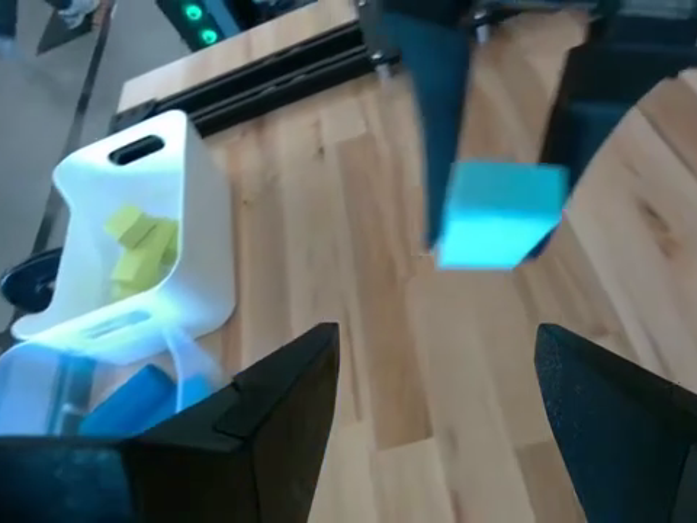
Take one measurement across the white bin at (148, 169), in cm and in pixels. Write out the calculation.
True span ≈ 21.8 cm
Edges: (111, 361), (178, 113)
Apparent span = √((178 − 111)² + (361 − 113)²) = 257 px
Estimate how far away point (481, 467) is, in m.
0.267
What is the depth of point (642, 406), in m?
0.070
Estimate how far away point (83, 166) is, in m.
0.433
